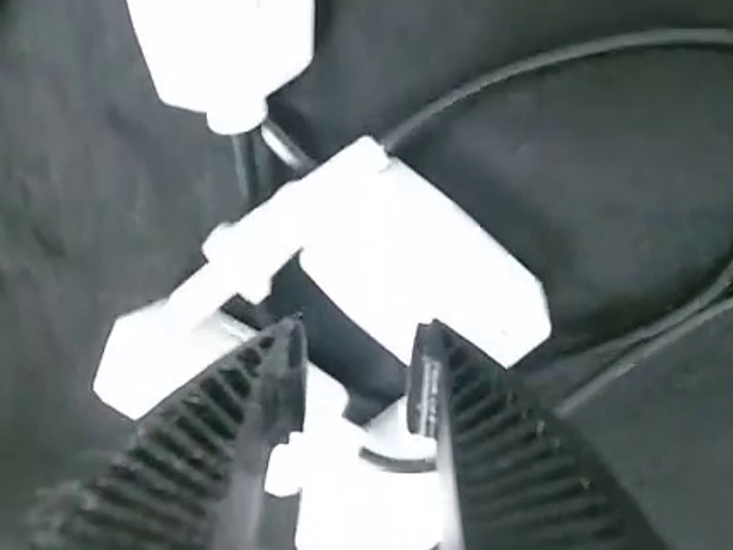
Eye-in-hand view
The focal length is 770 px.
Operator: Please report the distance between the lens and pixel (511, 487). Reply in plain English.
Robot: The distance from the camera to pixel (511, 487) is 0.095 m.
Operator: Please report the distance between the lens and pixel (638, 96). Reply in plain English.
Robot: The distance from the camera to pixel (638, 96) is 0.158 m.
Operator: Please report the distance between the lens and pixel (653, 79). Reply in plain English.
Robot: The distance from the camera to pixel (653, 79) is 0.157 m.
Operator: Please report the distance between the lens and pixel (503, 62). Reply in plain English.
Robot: The distance from the camera to pixel (503, 62) is 0.157 m.
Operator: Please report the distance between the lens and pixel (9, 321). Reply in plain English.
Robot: The distance from the camera to pixel (9, 321) is 0.195 m.
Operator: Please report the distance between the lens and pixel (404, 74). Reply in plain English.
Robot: The distance from the camera to pixel (404, 74) is 0.158 m.
